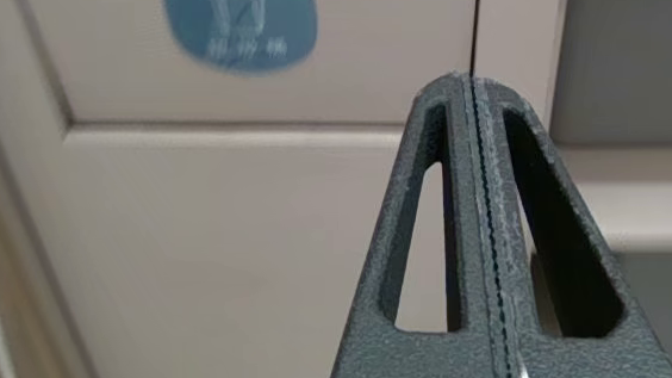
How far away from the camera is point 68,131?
565 millimetres

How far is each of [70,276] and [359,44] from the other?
0.324 meters

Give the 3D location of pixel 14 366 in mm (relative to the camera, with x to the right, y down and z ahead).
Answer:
(-253, 139, 649)

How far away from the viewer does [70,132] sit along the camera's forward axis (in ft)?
1.857

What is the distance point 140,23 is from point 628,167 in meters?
0.439

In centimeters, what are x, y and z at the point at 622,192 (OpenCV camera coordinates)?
(25.1, 0.3, 66.2)

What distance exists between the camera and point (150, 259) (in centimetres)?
64.8

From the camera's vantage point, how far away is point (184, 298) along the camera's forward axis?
0.681m

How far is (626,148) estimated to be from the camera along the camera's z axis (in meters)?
0.702

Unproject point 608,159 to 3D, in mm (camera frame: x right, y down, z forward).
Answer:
(250, -28, 693)

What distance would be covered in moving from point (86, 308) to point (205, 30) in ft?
0.998

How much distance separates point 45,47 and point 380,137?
233 mm

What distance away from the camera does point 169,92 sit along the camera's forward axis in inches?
21.54

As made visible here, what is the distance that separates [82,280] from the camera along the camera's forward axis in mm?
669

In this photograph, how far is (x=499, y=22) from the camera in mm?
489

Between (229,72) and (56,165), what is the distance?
151 millimetres

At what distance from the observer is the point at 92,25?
1.669ft

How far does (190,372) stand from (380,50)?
0.396m
